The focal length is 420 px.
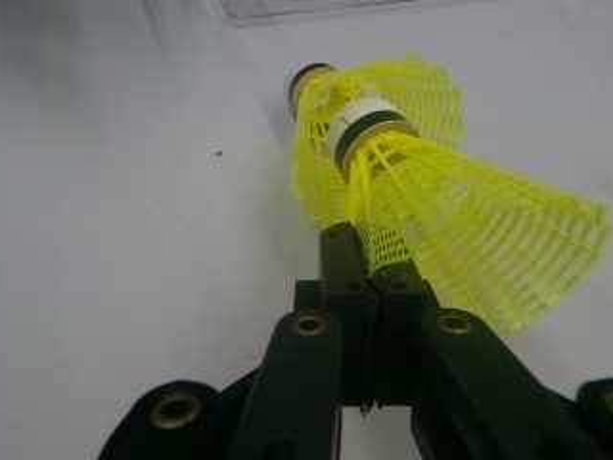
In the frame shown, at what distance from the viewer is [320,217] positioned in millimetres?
149

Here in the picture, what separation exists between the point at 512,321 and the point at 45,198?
0.170 metres

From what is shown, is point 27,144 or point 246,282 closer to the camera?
point 246,282

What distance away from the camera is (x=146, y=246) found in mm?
152

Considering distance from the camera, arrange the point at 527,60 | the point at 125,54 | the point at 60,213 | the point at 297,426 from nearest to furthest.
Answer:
the point at 297,426 < the point at 60,213 < the point at 125,54 < the point at 527,60

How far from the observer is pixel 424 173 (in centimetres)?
9.3

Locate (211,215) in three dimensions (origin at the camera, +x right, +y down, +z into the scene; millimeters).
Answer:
(-36, -6, 161)

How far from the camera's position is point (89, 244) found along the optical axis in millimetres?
150

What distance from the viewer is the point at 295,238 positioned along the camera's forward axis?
158 millimetres

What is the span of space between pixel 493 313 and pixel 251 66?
16.9 centimetres

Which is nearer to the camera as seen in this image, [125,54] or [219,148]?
[219,148]

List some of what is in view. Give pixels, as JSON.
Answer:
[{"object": "yellow shuttlecock", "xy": [472, 221]}]

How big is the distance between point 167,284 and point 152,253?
0.046 ft

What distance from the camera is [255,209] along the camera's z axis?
0.165m

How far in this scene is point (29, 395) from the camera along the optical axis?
121 mm

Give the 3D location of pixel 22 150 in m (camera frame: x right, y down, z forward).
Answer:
(-0.116, -0.032, 0.173)

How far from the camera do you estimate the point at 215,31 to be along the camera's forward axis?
234mm

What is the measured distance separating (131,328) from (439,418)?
4.07 inches
